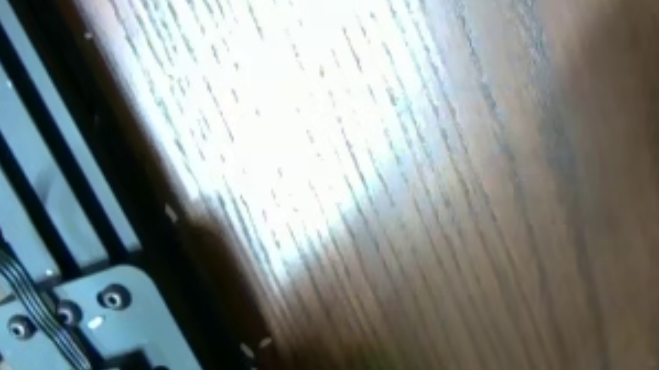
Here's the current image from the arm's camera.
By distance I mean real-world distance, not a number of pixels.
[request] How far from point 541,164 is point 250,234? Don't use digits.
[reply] One hundred three millimetres
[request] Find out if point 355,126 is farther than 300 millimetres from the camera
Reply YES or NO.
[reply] NO
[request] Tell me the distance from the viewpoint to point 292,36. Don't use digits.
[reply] Two hundred twenty-seven millimetres
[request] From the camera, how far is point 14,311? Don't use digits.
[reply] Two hundred forty-two millimetres
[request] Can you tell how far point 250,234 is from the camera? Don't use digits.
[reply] Two hundred fifty-five millimetres
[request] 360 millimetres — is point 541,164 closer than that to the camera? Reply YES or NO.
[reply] YES
